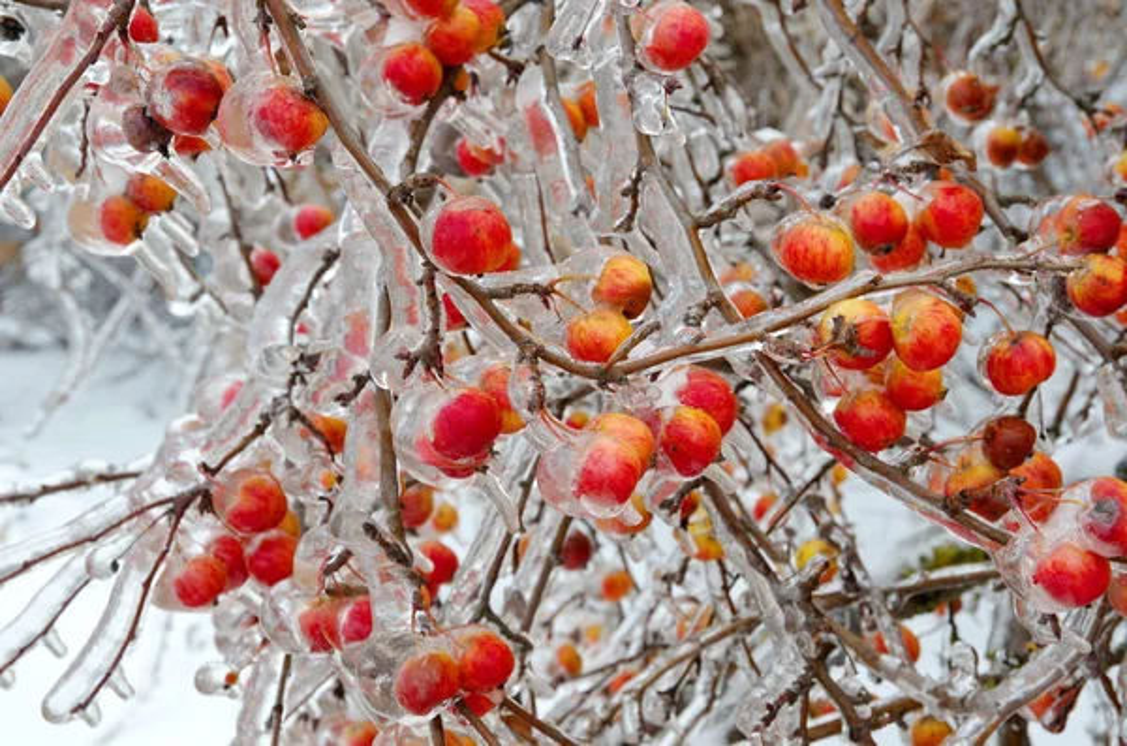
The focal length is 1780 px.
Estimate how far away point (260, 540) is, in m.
0.640
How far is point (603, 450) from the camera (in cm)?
48.5
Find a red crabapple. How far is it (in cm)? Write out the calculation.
Location: (470, 235)
Opposite edges: (431, 233), (511, 239)
Size in pixels = √((511 - 431)² + (239 - 233)²) = 80 px
Actual size ≈ 2.3 cm
Distance from the camera = focal length × actual size / size in pixels = 1780 × 2.3 / 80 = 51.2 cm
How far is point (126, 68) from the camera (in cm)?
53.6
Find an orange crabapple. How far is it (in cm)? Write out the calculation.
Location: (814, 248)
Opposite edges: (774, 230), (851, 265)
Size in pixels = √((851 - 774)² + (265 - 230)²) = 85 px
Actual size ≈ 2.7 cm
Distance from the camera = focal length × actual size / size in pixels = 1780 × 2.7 / 85 = 56.5 cm
